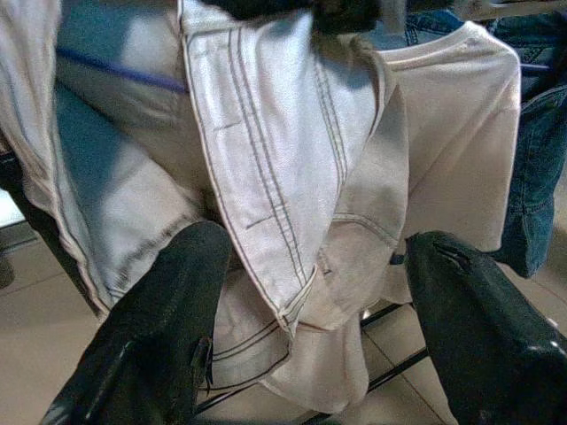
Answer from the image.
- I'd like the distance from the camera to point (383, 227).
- ~0.332 metres
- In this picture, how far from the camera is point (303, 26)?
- ~0.184 metres
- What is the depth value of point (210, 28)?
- ~0.183 metres
